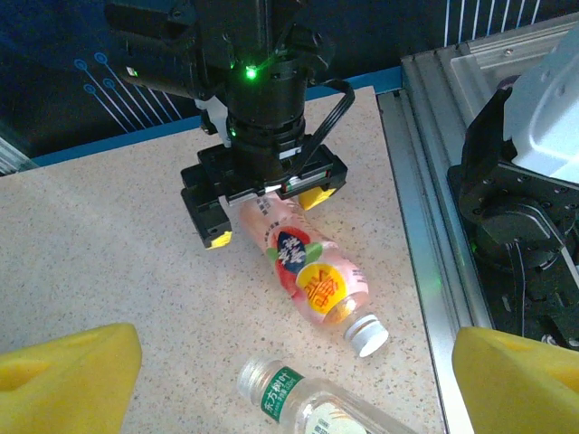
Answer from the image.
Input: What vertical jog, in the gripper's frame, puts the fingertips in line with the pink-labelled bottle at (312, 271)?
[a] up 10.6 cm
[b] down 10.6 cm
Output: [b] down 10.6 cm
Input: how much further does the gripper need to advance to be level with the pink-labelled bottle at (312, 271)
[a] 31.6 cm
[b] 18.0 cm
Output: [b] 18.0 cm
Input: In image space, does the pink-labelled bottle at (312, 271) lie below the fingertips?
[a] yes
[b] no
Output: [b] no
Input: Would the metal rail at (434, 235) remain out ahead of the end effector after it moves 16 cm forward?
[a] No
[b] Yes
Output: [b] Yes
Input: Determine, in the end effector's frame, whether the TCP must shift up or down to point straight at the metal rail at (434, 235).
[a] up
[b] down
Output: [b] down
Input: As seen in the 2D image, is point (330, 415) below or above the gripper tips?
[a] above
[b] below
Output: [b] below
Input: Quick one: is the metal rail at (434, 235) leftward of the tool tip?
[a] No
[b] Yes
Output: [a] No
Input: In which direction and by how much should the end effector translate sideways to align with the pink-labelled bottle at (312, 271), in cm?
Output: right 1.5 cm
